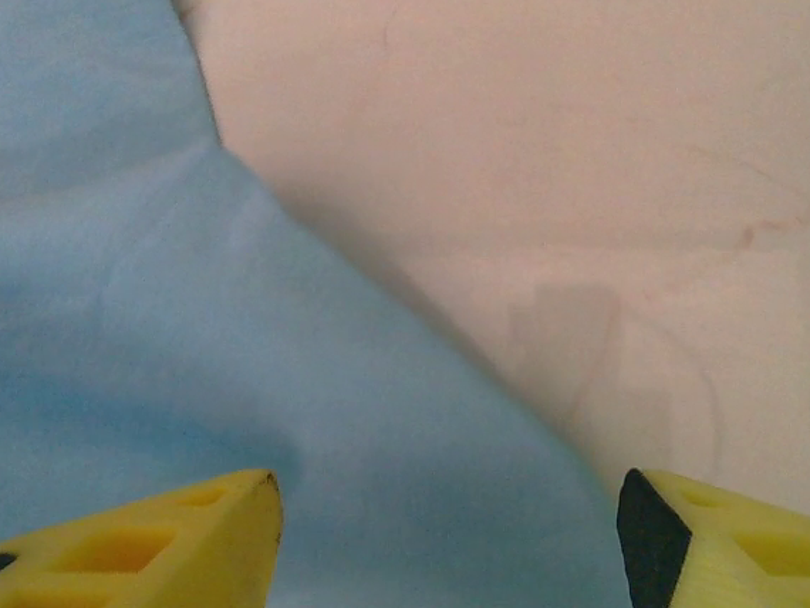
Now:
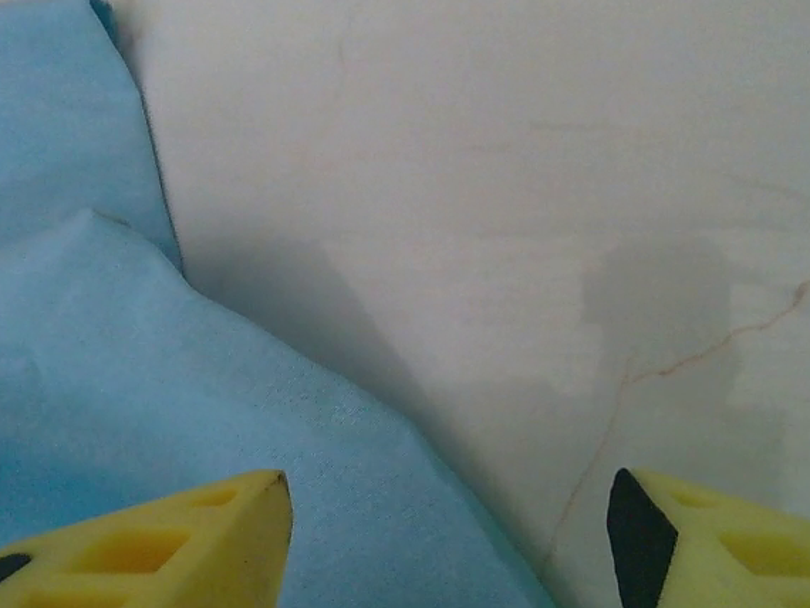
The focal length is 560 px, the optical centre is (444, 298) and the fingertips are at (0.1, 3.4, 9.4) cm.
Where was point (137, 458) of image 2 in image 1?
[197, 387]
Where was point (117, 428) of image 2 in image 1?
[180, 359]
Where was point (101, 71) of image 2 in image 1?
[161, 38]
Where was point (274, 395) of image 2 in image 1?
[341, 318]
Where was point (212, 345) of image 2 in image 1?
[290, 270]
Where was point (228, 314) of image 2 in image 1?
[310, 239]
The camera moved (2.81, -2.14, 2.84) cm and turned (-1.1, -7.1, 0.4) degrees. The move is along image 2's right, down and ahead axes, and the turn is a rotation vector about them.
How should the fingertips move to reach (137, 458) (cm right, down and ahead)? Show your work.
Same point in image 1: (197, 387)
Lens distortion: small
Without the rotation = (197, 387) rotated by (1.1, 7.1, -0.4) degrees = (277, 374)
Parallax in x = 277 - 137 = 140 px
Pixels from centre = 277 - 444 = -167 px
Depth = (focal length · move right - pixels from centre · move ahead) / parallax = (560 · 2.81 - (-167) · 2.84) / 140 = (1573.6 - (-474.28)) / 140 = 2047.88 / 140 = 14.6 cm
Right of the camera = (x - centre x) · depth / focal length = (137 - 444) · 14.6 / 560 = -8.0 cm
Down from the camera = (y - centre y) · depth / focal length = (458 - 298) · 14.6 / 560 = 4.2 cm
Offset = (right, down, depth) - fingertips = (-8.0, 4.2, 14.6) - (0.1, 3.4, 9.4) = (-8.1, 0.8, 5.2) cm
Would closing now pinch that exact spot? no
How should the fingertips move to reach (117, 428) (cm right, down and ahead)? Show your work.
Same point in image 1: (180, 359)
Lens distortion: small
Without the rotation = (180, 359) rotated by (1.1, 7.1, -0.4) degrees = (261, 347)
Parallax in x = 261 - 117 = 144 px
Pixels from centre = 261 - 444 = -183 px
Depth = (focal length · move right - pixels from centre · move ahead) / parallax = (560 · 2.81 - (-183) · 2.84) / 144 = (1573.6 - (-519.72)) / 144 = 2093.32 / 144 = 14.5 cm
Right of the camera = (x - centre x) · depth / focal length = (117 - 444) · 14.5 / 560 = -8.5 cm
Down from the camera = (y - centre y) · depth / focal length = (428 - 298) · 14.5 / 560 = 3.4 cm
Offset = (right, down, depth) - fingertips = (-8.5, 3.4, 14.5) - (0.1, 3.4, 9.4) = (-8.6, 0.0, 5.1) cm
Would closing now pinch that exact spot? no
